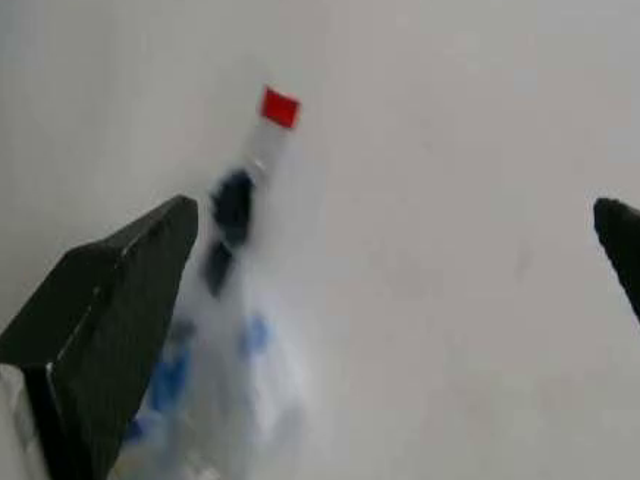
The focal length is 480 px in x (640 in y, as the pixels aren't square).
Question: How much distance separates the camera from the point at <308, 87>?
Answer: 47.8 centimeters

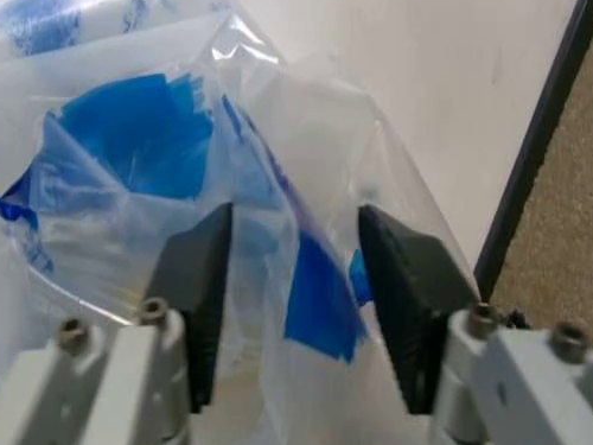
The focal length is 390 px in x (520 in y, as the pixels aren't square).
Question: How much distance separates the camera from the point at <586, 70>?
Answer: 57.0 centimeters

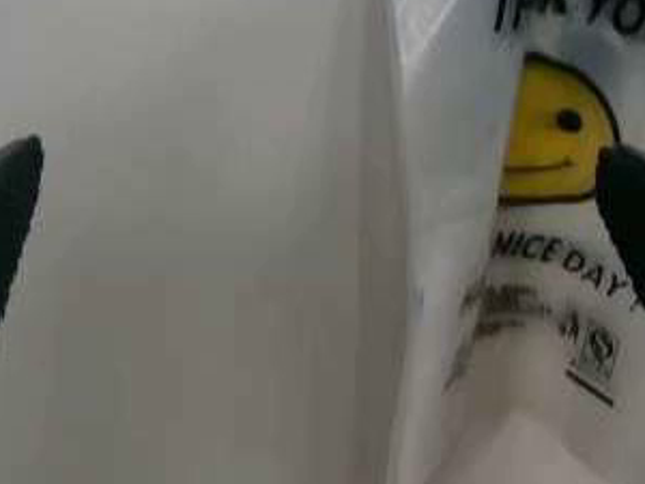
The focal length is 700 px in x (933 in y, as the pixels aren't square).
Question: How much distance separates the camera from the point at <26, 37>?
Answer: 39.5 centimeters

